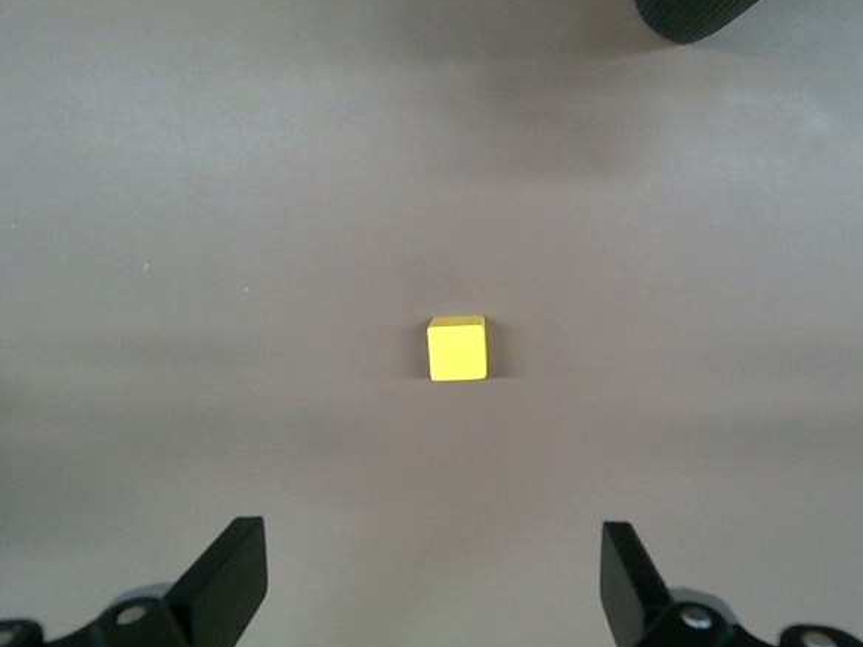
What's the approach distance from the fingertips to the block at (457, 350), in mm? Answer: The block at (457, 350) is 344 mm ahead.
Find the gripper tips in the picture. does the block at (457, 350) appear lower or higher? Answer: In the picture, the block at (457, 350) appears higher than the gripper tips.
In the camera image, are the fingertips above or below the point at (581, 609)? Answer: The fingertips appear above the point at (581, 609) in the camera image.
